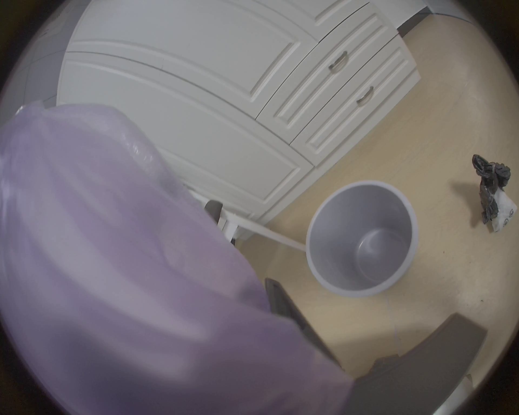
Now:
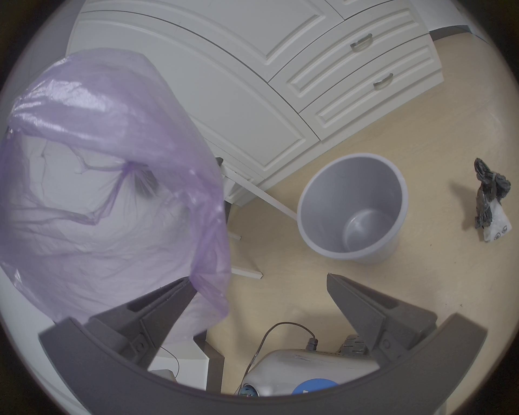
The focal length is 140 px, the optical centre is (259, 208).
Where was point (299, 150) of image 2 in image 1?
[295, 179]
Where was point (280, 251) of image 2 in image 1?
[292, 285]
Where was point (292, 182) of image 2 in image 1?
[293, 211]
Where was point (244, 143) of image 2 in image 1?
[241, 180]
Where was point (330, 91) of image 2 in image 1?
[317, 117]
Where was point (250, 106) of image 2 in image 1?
[242, 145]
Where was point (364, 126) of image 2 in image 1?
[355, 143]
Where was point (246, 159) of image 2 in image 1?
[245, 195]
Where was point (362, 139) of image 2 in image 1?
[355, 157]
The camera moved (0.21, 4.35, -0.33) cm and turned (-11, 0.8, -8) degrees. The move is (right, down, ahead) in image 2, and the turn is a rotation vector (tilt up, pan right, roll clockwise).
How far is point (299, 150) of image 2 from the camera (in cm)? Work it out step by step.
In image 1: (295, 179)
Lens distortion: small
Without the rotation = (295, 179) rotated by (11, -0.8, 8) degrees = (301, 155)
Parallax in y = 155 − 150 = 5 px, too small to triangulate
Estimated depth ≈ 68.3 cm
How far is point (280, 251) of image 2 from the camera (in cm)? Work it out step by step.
In image 1: (292, 285)
Lens distortion: too large to triangulate
Estimated depth ≈ 63.1 cm
